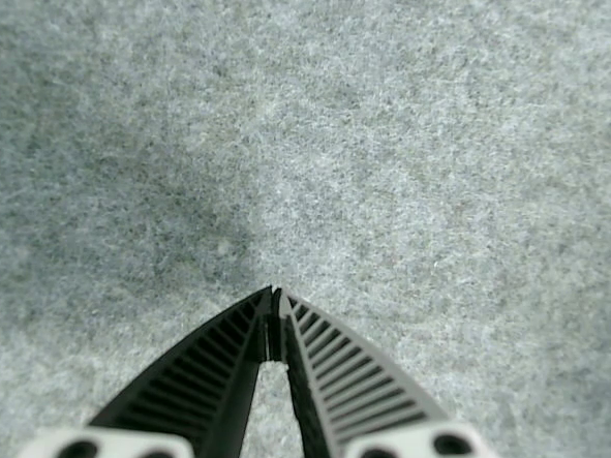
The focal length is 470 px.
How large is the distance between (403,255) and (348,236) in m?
0.02

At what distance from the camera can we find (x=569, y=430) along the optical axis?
0.15 m

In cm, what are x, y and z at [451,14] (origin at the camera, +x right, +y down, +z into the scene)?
(4.0, -5.9, 13.1)

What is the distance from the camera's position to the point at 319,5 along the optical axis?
0.414 feet

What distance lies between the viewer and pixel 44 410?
4.95 inches

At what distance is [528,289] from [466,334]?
0.02m

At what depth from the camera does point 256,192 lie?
12.8 cm

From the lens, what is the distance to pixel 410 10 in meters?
0.13

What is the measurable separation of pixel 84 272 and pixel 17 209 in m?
0.02

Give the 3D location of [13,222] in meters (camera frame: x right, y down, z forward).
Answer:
(-0.077, -0.002, 0.122)

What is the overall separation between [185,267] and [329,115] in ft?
0.19

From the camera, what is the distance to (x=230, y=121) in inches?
4.94

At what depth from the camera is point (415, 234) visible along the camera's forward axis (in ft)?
0.44

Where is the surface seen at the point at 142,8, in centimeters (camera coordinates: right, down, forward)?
(-4.2, -5.6, 12.0)

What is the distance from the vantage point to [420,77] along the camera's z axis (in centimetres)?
13.2

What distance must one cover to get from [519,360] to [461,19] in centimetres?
10.0

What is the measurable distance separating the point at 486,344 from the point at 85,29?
0.14 m

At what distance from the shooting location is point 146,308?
12.7 cm
